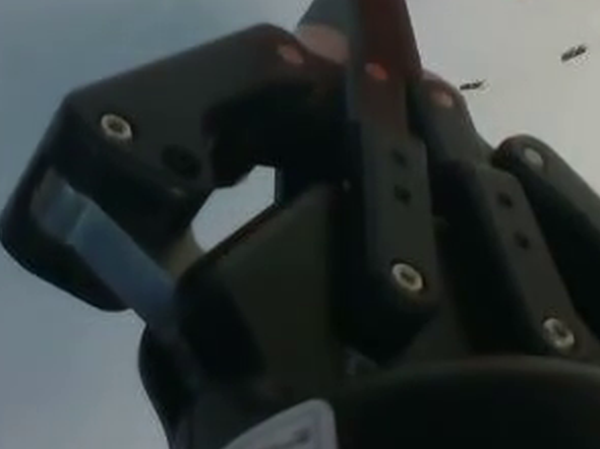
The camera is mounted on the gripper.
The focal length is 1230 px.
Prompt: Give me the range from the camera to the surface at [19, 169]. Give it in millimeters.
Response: 353 mm or so.

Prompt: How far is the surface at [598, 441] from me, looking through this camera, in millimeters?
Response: 118 mm.

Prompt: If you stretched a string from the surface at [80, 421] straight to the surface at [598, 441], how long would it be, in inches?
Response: It's about 12.6 in.

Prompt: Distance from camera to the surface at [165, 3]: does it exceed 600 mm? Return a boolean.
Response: false

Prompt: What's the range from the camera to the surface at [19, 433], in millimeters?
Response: Somewhere near 416 mm.

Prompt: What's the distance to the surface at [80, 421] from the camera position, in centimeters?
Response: 41.8 cm.

